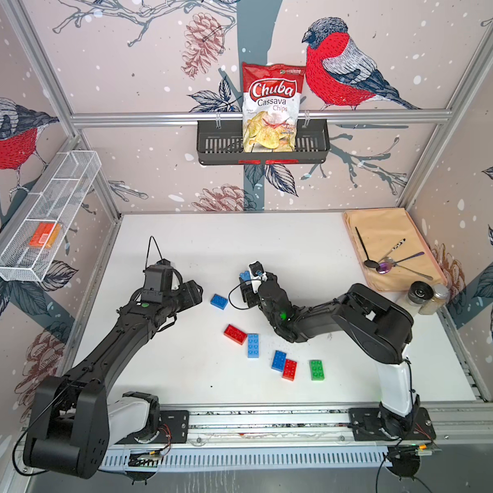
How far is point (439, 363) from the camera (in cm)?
85.0
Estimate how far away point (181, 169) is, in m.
1.133
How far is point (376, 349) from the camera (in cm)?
50.7
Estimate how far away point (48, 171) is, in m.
0.853
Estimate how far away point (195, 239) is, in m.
1.147
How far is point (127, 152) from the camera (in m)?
1.077
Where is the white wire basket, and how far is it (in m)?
(19, 257), 0.704 m
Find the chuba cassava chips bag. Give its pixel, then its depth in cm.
(272, 93), 86.0 cm
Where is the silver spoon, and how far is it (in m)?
(391, 260), 1.054 m
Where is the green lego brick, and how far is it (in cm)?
(317, 372), 81.7 cm
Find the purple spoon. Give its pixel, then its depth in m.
(383, 268), 1.048 m
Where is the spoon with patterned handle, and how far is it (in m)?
(398, 245), 1.105 m
